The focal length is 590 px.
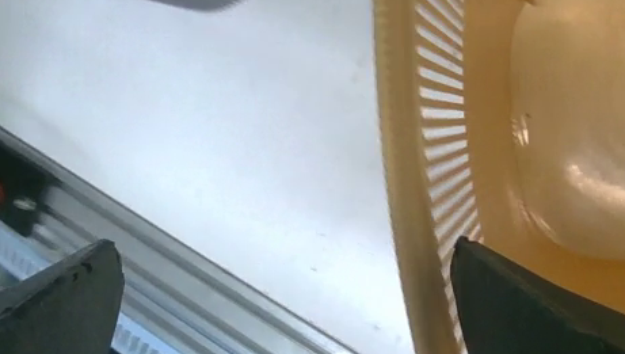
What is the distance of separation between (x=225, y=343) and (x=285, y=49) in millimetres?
250

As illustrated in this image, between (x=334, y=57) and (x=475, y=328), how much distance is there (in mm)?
335

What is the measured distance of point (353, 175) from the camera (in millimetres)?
444

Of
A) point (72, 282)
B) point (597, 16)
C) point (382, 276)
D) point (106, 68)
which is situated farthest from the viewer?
point (106, 68)

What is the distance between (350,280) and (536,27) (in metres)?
0.22

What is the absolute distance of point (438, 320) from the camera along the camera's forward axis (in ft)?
0.47

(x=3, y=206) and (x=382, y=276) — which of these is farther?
(x=3, y=206)

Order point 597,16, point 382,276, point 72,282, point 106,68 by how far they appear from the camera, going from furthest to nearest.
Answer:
point 106,68 > point 382,276 > point 597,16 > point 72,282

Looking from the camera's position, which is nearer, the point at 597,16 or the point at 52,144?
the point at 597,16

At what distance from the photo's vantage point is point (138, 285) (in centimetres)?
51.9

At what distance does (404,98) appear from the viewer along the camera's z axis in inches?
5.36

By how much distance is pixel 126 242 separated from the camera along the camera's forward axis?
520 mm

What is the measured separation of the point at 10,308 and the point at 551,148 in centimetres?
36.5

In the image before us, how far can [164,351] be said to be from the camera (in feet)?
1.69

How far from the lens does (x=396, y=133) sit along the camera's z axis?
0.14 metres

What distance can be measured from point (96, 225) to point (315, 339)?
0.23 m

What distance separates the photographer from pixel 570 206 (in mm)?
389

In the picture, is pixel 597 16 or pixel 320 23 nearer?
pixel 597 16

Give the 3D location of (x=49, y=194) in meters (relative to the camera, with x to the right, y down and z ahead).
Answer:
(-0.248, 0.017, 0.548)

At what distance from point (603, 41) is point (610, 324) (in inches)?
13.03

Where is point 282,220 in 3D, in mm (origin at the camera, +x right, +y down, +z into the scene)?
(-22, 34, 466)

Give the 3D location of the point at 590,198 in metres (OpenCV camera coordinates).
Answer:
(0.183, 0.014, 0.384)

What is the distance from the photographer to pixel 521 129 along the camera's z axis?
15.51 inches
